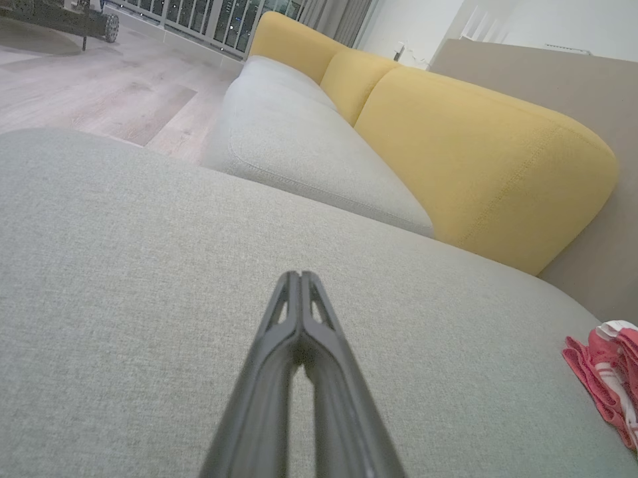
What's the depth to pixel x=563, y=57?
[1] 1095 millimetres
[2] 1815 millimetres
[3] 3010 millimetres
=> 1
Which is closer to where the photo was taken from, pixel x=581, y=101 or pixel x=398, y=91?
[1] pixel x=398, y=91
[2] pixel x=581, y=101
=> 2
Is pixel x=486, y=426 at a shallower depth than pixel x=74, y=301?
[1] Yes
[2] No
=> 2
